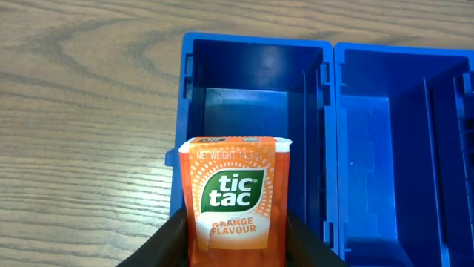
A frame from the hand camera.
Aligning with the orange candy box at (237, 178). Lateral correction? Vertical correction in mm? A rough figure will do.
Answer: Right: 2 mm; up: 28 mm.
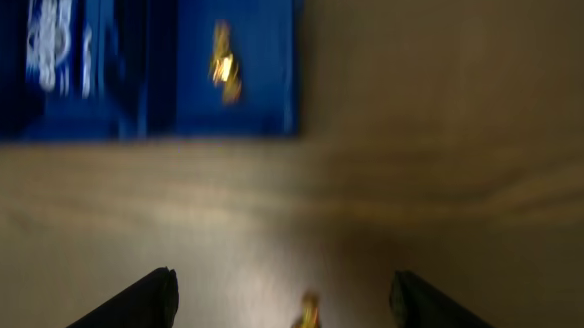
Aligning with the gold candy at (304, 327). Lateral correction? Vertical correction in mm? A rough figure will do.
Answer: Right: 9 mm; down: 122 mm.
